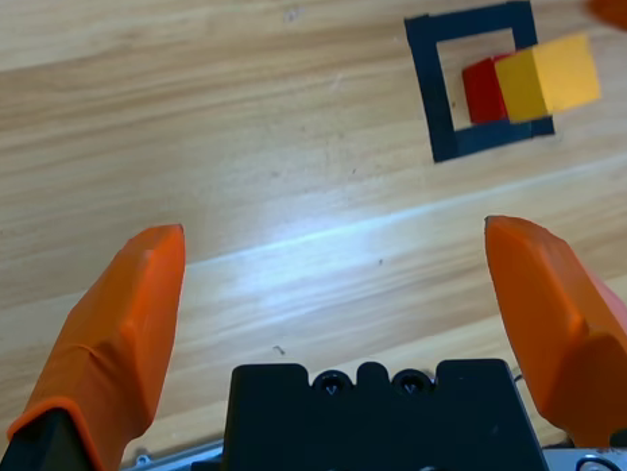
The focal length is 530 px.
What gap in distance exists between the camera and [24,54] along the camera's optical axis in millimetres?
309

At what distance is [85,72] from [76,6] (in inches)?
1.61

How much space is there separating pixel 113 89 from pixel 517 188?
288mm

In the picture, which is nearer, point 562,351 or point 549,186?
point 562,351

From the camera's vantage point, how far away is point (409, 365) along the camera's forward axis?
1.243 ft

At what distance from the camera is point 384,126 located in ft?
1.197

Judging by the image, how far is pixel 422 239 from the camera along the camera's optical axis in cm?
37.6

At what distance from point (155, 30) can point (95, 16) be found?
3.7cm

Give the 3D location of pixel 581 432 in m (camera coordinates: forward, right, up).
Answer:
(0.101, 0.050, -0.037)

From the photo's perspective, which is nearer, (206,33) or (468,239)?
(206,33)

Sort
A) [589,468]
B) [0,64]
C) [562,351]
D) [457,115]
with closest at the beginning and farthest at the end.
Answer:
[589,468], [562,351], [0,64], [457,115]

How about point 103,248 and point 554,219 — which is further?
point 554,219

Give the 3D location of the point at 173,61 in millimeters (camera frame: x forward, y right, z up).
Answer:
(329, -89, 110)

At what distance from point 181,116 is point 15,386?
19.3cm

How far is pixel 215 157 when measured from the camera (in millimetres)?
339

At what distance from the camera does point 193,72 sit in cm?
33.3

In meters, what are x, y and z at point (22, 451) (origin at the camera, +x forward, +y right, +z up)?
(0.077, -0.042, -0.031)

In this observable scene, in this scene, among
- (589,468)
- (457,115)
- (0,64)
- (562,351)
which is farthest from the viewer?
(457,115)

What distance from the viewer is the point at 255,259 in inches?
13.74

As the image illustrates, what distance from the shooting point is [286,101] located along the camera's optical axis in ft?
1.141

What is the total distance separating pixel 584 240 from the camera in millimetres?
408

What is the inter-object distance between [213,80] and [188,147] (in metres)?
0.047

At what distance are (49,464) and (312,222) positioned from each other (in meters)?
0.286
